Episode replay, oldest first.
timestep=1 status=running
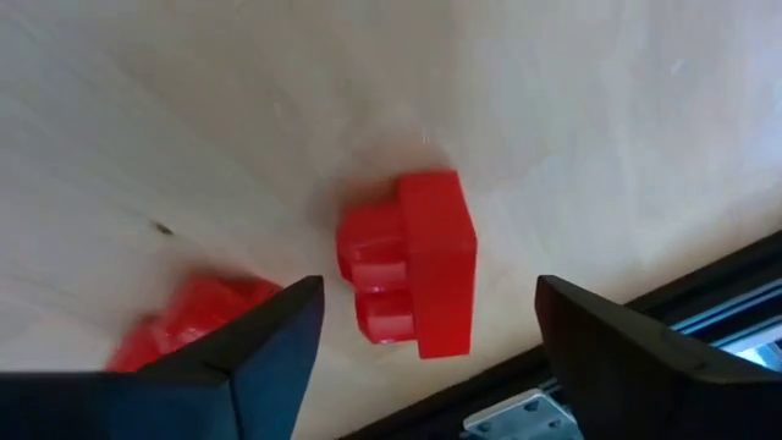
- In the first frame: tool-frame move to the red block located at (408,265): Left by 0.007 m, up by 0.004 m, forward by 0.007 m
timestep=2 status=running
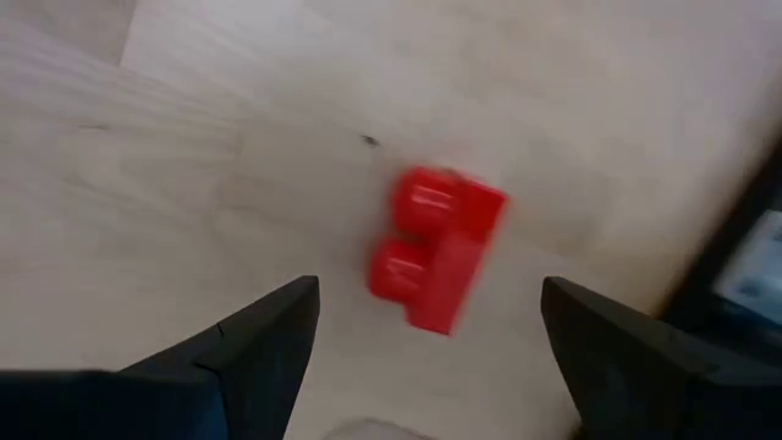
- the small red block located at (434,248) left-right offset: Right by 0.005 m
